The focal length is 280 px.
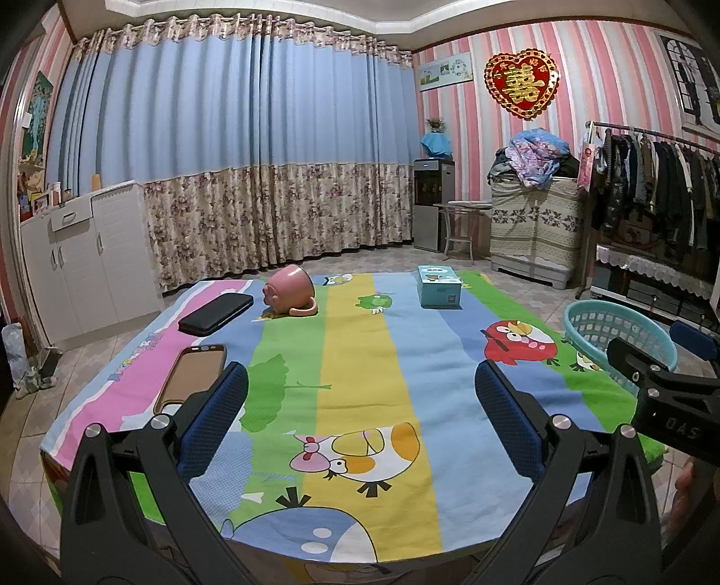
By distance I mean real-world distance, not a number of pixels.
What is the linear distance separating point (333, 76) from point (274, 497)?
3119 mm

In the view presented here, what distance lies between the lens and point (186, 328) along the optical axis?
1.308ft

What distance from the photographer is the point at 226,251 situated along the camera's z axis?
2.212 metres

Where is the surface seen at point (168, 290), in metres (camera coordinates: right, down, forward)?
(-1.600, 0.034, 1.921)

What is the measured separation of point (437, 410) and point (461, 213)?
279.8 centimetres

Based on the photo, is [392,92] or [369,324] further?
[392,92]

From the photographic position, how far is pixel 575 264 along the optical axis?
1735 millimetres

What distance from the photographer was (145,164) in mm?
1554

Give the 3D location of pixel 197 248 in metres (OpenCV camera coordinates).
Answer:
(-1.369, -0.319, 2.051)

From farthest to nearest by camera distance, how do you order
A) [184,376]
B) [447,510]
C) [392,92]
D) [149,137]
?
[392,92], [149,137], [184,376], [447,510]

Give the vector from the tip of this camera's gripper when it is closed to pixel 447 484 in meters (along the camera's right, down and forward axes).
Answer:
(0.064, 0.111, 0.028)

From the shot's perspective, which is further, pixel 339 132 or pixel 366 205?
pixel 366 205

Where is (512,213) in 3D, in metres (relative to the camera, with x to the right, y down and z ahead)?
(1.243, -0.595, 1.976)

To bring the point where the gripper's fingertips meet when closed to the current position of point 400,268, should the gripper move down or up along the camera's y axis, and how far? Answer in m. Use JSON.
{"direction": "up", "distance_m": 0.186}

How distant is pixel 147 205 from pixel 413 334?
2268 millimetres

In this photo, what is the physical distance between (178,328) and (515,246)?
7.561 ft

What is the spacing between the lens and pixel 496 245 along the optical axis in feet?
7.173

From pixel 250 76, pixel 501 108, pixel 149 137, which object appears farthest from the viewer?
pixel 501 108

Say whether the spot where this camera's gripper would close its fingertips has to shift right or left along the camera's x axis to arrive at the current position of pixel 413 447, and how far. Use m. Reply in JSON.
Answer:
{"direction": "right", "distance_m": 0.044}

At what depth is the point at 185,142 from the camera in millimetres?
1710

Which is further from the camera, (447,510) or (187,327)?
(187,327)

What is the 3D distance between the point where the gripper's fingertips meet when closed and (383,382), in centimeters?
18.2

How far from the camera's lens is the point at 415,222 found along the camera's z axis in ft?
10.293

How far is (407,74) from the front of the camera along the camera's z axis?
8.858ft

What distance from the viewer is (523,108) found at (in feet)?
6.301

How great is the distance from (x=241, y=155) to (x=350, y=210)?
1.263 metres

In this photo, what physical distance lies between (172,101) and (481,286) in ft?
8.382
